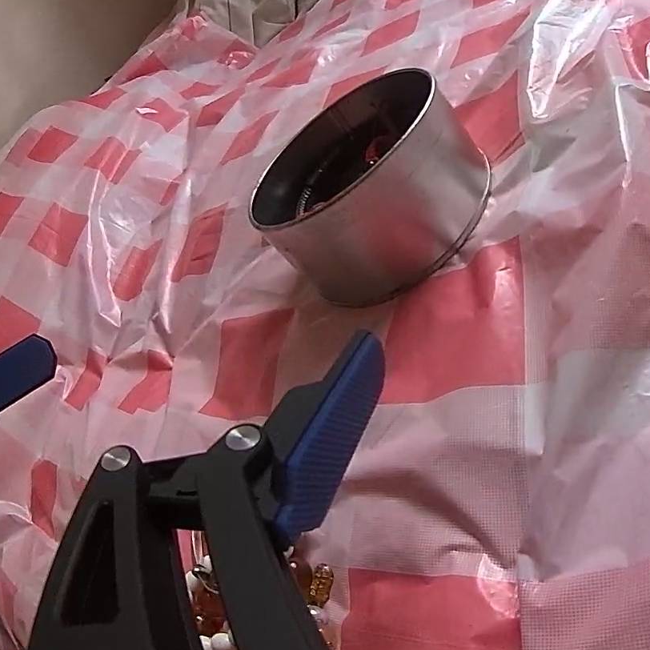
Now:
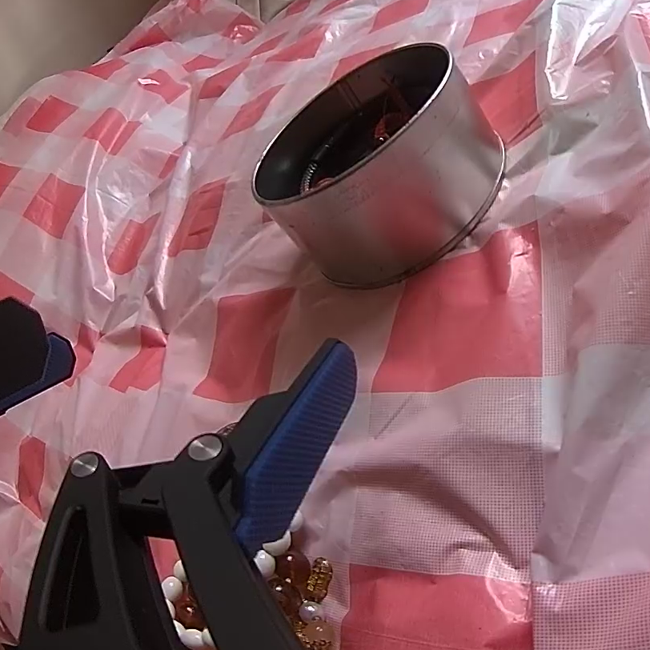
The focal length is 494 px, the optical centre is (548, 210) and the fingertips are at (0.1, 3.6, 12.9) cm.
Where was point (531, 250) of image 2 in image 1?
[513, 264]
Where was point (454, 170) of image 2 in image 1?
[440, 190]
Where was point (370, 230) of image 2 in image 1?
[362, 251]
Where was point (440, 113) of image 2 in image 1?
[424, 135]
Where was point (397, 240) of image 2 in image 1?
[388, 259]
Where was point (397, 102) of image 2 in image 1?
[386, 125]
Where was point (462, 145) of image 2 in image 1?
[447, 165]
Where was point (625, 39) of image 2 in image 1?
[603, 54]
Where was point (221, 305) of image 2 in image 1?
[224, 327]
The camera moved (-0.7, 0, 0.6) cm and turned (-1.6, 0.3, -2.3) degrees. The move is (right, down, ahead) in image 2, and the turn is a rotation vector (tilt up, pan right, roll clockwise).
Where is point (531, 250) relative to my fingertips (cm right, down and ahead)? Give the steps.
Same point in image 1: (513, 264)
Lens distortion: small
Corrected for the turn = (513, 264) rotated by (1.6, -0.3, 2.3) degrees = (509, 249)
Shift in x = 509 - 531 = -22 px
Pixels from centre = 509 - 548 = -39 px
Depth = (focal length · move right - pixels from centre · move ahead) / shift = (494 · (-0.7) - (-39) · 0.6) / (-22) = (-345.8 - (-23.4)) / (-22) = -322.4 / (-22) = 14.7 cm
Right of the camera = (x - centre x) · depth / focal length = (531 - 548) · 14.7 / 494 = -0.5 cm
Down from the camera = (y - centre y) · depth / focal length = (250 - 210) · 14.7 / 494 = 1.2 cm
Offset = (right, down, depth) - fingertips = (-0.5, 1.2, 14.7) - (0.1, 3.6, 12.9) = (-0.6, -2.4, 1.8) cm
Would closing now pinch that exact spot? no
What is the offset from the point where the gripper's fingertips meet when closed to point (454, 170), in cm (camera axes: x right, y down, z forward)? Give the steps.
Same point in image 1: (440, 190)
Lens distortion: small
Corrected for the turn = (440, 190) rotated by (1.6, -0.3, 2.3) degrees = (438, 172)
Shift in x = 438 - 454 = -16 px
Pixels from centre = 438 - 548 = -110 px
Depth = (focal length · move right - pixels from centre · move ahead) / shift = (494 · (-0.7) - (-110) · 0.6) / (-16) = (-345.8 - (-66)) / (-16) = -279.8 / (-16) = 17.5 cm
Right of the camera = (x - centre x) · depth / focal length = (454 - 548) · 17.5 / 494 = -3.3 cm
Down from the camera = (y - centre y) · depth / focal length = (170 - 210) · 17.5 / 494 = -1.4 cm
Offset = (right, down, depth) - fingertips = (-3.3, -1.4, 17.5) - (0.1, 3.6, 12.9) = (-3.4, -5.0, 4.6) cm
Would closing now pinch that exact spot? no
